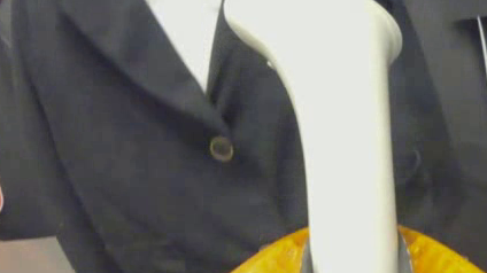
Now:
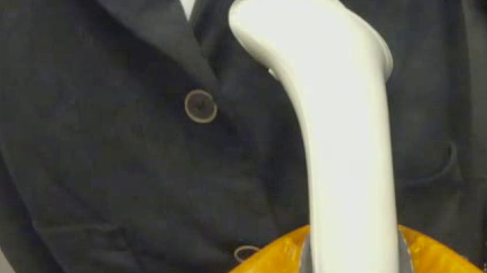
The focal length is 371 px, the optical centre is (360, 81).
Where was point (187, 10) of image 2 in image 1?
[203, 84]
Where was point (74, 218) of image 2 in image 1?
[139, 238]
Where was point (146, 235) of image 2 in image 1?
[195, 244]
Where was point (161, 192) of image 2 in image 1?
[203, 210]
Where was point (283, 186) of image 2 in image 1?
[289, 201]
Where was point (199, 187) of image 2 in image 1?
[229, 204]
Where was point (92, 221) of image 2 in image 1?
[154, 238]
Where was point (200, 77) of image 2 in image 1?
[218, 129]
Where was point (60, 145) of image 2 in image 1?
[125, 185]
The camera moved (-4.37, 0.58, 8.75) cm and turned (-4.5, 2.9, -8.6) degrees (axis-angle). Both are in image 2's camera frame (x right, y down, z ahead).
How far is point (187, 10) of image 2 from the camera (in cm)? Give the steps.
Match in image 1: (203, 84)
Lens distortion: too large to triangulate
Depth by eye ≈ 19.3 cm
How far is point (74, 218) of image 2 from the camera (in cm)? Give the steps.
Match in image 1: (139, 238)
Lens distortion: too large to triangulate
Depth by eye ≈ 16.2 cm
